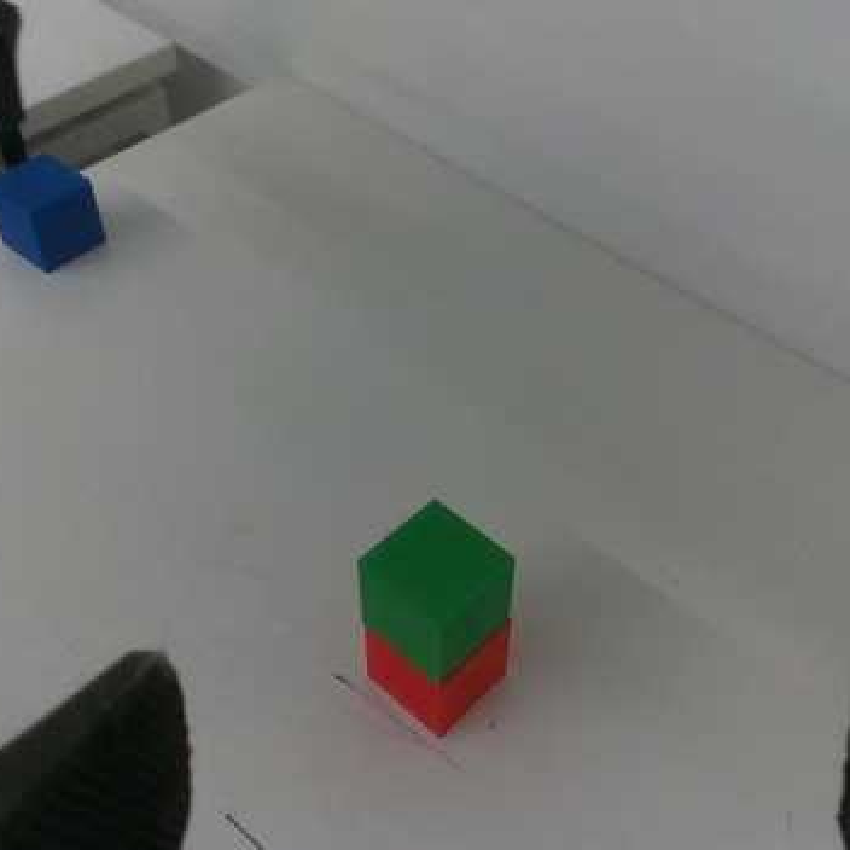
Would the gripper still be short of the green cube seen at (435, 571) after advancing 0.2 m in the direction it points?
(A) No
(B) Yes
B
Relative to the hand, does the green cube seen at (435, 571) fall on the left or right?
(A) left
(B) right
A
